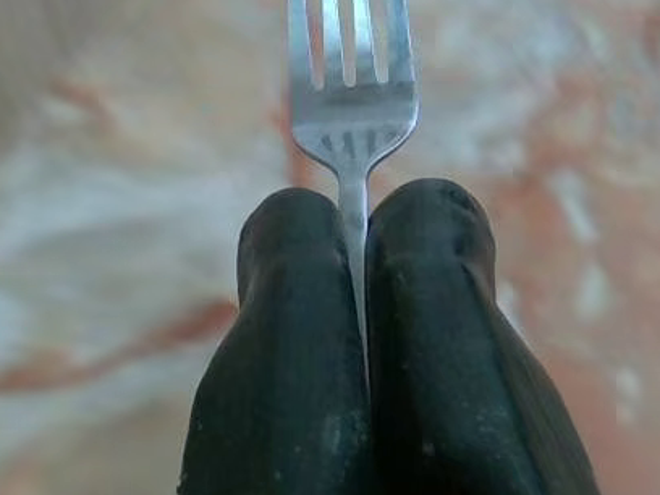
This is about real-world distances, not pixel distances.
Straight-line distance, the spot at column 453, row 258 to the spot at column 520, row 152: 19 cm.
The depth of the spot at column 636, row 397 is 18 cm.
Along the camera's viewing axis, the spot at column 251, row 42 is 36 cm out.
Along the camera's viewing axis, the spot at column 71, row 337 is 21 cm out.
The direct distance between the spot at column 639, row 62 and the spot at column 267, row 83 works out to 18 cm.
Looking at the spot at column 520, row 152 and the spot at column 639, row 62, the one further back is the spot at column 639, row 62.
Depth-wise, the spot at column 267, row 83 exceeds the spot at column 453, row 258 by 25 cm.
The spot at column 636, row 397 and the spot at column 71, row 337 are 17 cm apart.
